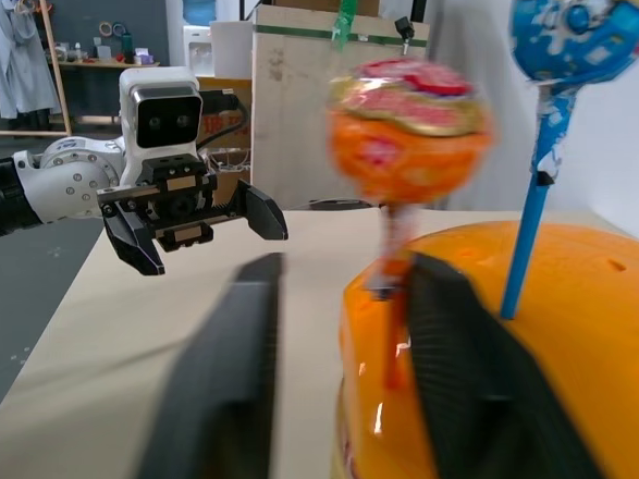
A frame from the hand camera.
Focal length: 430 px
Between pixel (x=236, y=295) and pixel (x=99, y=375), the one closer to the camera is pixel (x=236, y=295).
Looking at pixel (x=101, y=367) and pixel (x=163, y=75), what sits nearer the lens is pixel (x=163, y=75).
Measured from the camera, pixel (x=199, y=117) is 12 inches away.
Pixel (x=58, y=204) has a depth from the camera of 13 inches.
The z-distance from the camera to pixel (x=128, y=371) is 14 inches.
The estimated distance from pixel (x=128, y=371) to pixel (x=101, y=367) is 1 inch.
The Euclidean distance from pixel (x=236, y=295) to pixel (x=99, y=375) measures 13 inches.
